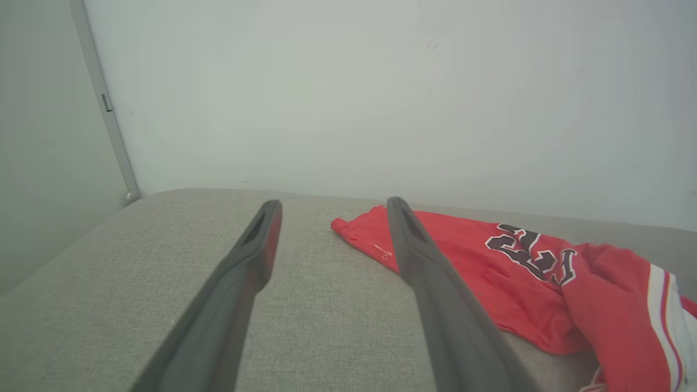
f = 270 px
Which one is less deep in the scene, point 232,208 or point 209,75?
point 232,208
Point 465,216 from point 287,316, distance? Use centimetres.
~31.7cm
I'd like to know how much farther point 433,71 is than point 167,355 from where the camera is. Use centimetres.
~45.9cm
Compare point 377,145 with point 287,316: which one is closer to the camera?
point 287,316
